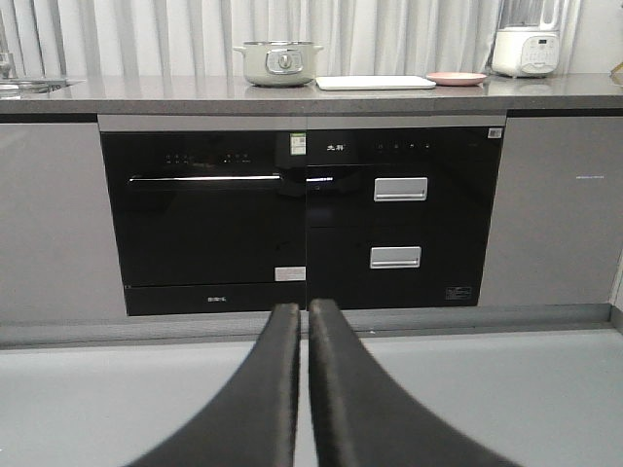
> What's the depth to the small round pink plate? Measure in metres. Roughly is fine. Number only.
1.6
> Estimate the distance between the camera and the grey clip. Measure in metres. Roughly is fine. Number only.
no grey clip visible
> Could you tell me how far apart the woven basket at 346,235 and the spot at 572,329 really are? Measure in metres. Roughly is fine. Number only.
no woven basket visible
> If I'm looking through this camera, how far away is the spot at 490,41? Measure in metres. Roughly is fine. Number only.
1.9
